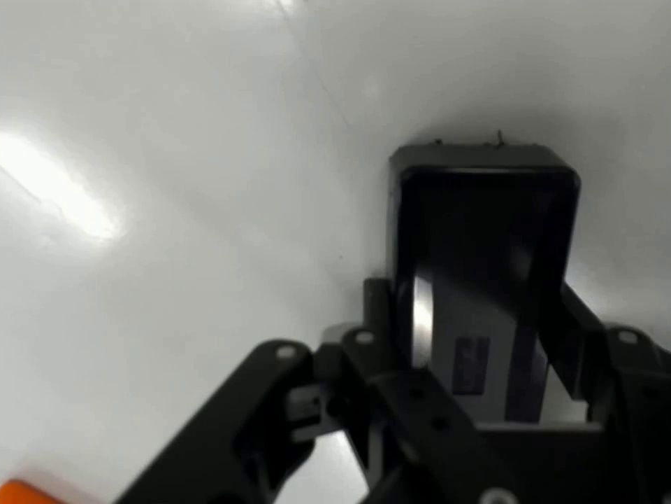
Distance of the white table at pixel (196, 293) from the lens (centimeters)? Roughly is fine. Somewhere near 18 cm.
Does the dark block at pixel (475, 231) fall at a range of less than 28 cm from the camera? Yep.
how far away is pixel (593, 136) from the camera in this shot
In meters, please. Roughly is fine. It's roughly 0.15 m from the lens.
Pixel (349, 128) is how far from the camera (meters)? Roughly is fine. It's 0.15 m away.
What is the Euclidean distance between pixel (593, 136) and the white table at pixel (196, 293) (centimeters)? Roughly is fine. Roughly 14 cm.
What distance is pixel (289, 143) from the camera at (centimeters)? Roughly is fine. That's 16 cm.
